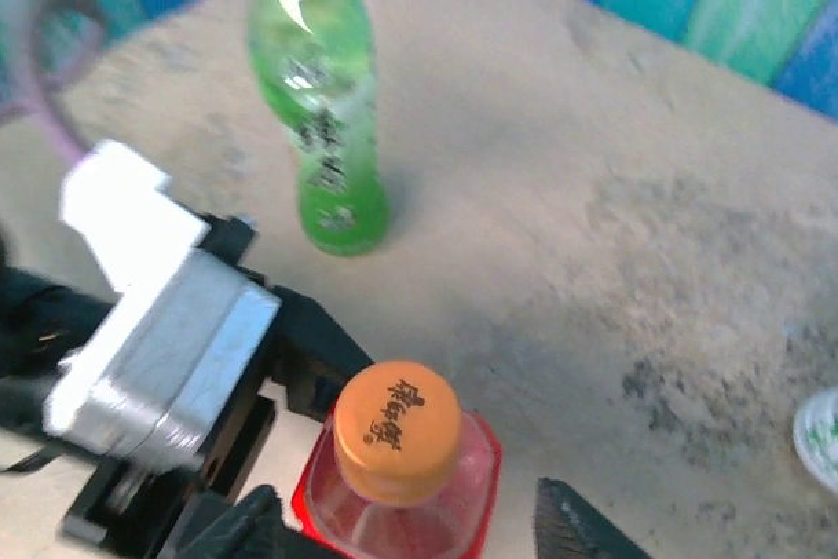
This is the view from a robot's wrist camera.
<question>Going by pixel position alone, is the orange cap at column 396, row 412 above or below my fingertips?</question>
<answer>Above</answer>
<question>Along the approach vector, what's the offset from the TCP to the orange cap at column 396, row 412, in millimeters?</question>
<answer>Approx. 29 mm</answer>
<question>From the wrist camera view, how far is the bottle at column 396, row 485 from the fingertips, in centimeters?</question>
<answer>Approx. 2.1 cm</answer>
